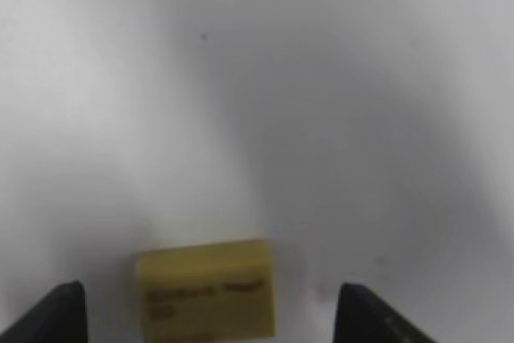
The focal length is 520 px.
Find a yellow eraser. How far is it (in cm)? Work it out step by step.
Location: (208, 293)
Endpoints: (140, 301), (272, 287)
Size in the image = sqrt((272 - 140)**2 + (301 - 287)**2) = 133 px
Real size ~ 3.1 cm
Depth = focal length * real size / size in the image = 520 * 3.1 / 133 = 12.1 cm
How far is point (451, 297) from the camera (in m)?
0.138
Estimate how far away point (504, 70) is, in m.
0.120
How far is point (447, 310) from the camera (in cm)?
13.9
